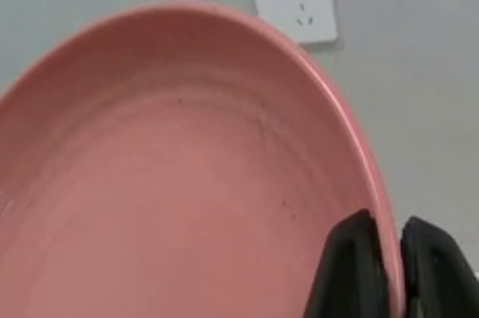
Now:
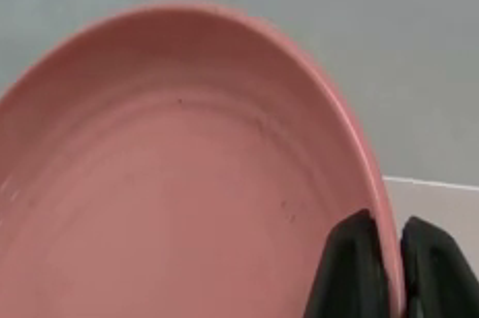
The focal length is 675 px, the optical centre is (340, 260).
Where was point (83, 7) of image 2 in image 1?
hidden
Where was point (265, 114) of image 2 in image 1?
moved
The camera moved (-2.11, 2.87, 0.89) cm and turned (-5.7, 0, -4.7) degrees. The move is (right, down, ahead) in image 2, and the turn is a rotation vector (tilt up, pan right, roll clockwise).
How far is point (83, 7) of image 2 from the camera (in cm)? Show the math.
Match in image 1: hidden, so can't triangulate
Depth: about 86.5 cm
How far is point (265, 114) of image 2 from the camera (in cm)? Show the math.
Match in image 1: it moved, so can't triangulate
Depth: about 15.2 cm
